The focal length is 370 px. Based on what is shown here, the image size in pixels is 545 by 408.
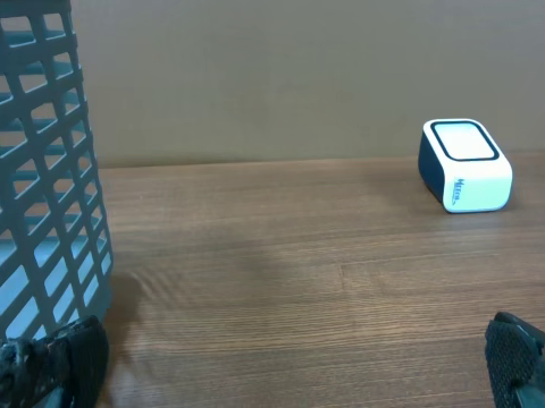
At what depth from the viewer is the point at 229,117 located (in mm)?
599

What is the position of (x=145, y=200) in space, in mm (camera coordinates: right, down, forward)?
(-175, -5, 526)

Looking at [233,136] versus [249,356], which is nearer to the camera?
[249,356]

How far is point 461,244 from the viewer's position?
0.399m

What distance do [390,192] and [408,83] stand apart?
0.190 m

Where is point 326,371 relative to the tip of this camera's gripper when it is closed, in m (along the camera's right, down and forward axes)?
(0.035, 0.092, 0.179)

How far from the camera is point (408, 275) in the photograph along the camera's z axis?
14.11 inches

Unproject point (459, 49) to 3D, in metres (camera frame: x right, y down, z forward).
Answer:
(0.286, -0.237, 0.541)

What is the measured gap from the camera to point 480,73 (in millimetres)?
558

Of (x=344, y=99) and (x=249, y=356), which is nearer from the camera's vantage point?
(x=249, y=356)

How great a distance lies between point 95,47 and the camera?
1.800ft

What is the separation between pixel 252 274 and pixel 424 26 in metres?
0.440

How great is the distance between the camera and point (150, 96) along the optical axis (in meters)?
0.584

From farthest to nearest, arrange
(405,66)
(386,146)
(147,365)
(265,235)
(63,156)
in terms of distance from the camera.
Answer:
(386,146) > (405,66) > (265,235) > (147,365) > (63,156)

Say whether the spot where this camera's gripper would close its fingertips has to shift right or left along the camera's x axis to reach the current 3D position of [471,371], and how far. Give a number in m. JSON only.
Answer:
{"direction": "right", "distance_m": 0.143}

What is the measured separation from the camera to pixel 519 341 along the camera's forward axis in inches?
2.97

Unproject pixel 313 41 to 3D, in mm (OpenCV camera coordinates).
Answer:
(62, -240, 539)

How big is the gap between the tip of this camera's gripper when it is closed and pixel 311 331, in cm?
22.7

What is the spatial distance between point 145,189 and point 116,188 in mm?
47

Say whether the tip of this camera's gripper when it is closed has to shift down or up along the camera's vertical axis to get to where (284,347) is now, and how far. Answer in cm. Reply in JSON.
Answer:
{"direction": "down", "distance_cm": 8.2}

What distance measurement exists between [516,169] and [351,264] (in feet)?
1.224

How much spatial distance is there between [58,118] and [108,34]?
1.167ft

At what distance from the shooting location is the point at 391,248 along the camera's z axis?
1.308ft

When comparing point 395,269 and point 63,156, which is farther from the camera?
point 395,269

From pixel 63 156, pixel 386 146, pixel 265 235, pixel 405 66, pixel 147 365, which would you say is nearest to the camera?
pixel 63 156

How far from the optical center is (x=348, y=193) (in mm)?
514

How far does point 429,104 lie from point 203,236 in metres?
0.417
